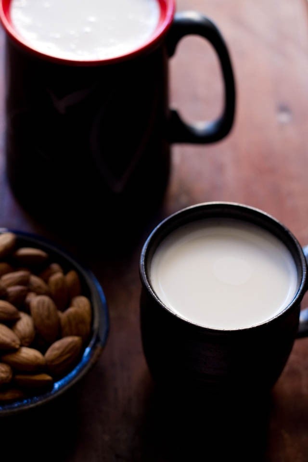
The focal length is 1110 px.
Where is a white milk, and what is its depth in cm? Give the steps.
Position in the image: (224, 274)
Endpoints: (151, 266), (296, 281)
Size in the image = √((296 - 151)² + (281 - 266)²) = 146 px
True size ≈ 6.2 cm
Depth = focal length × true size / size in the image = 1110 × 6.2 / 146 = 47.1 cm
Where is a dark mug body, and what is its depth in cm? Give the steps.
Position in the image: (86, 132)
Endpoints: (7, 120), (169, 146)
Size in the image = √((169 - 7)² + (146 - 120)²) = 164 px
True size ≈ 8.1 cm
Depth = focal length × true size / size in the image = 1110 × 8.1 / 164 = 54.8 cm
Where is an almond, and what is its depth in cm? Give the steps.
Position in the image: (45, 317)
Endpoints: (39, 295), (52, 342)
Size in the image = √((52 - 39)² + (342 - 295)²) = 49 px
True size ≈ 2.2 cm
Depth = focal length × true size / size in the image = 1110 × 2.2 / 49 = 49.8 cm
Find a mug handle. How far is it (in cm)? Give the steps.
Position in the image: (220, 47)
Endpoints: (196, 12), (206, 142)
Size in the image = √((206 - 196)² + (142 - 12)²) = 130 px
True size ≈ 6.8 cm
Depth = focal length × true size / size in the image = 1110 × 6.8 / 130 = 58.1 cm
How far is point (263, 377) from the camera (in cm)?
46.9
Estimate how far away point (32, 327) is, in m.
0.500
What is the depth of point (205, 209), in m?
0.491
